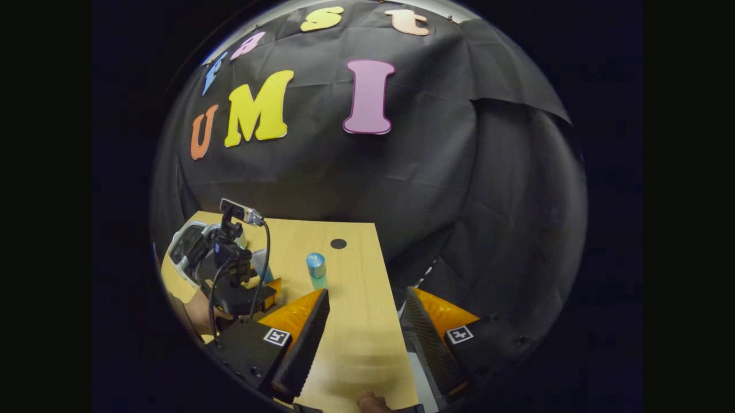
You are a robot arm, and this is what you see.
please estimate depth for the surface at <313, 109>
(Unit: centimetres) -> 51.6 centimeters
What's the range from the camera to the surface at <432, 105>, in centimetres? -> 55.5 centimeters
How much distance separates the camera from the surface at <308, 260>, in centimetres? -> 31.2 centimeters
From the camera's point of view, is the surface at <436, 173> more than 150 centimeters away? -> nope
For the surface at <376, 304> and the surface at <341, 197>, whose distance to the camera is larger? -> the surface at <341, 197>
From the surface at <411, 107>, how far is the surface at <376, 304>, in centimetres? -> 72.1 centimeters
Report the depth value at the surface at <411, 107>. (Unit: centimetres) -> 55.2 centimeters
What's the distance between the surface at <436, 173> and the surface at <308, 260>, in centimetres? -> 59.7 centimeters
